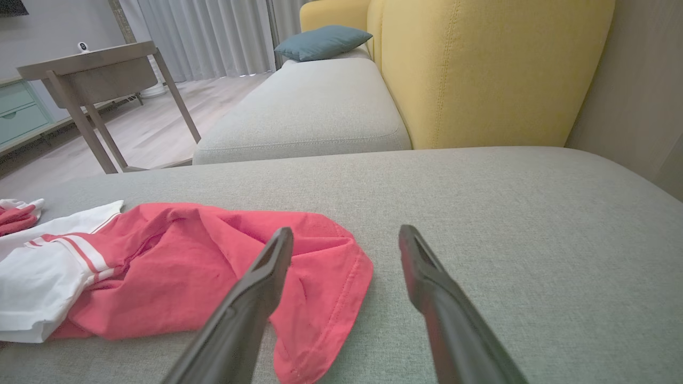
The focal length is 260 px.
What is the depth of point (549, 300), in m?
0.21
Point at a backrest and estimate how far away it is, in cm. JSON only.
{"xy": [487, 62], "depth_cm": 45.4}
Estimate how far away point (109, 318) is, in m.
0.20
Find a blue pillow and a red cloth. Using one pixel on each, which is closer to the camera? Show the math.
Blue pillow: pixel (331, 40), depth ≈ 151.7 cm
Red cloth: pixel (179, 249), depth ≈ 22.2 cm
Comparison: 22.2 < 151.7
Closer: red cloth
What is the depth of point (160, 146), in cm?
164.7
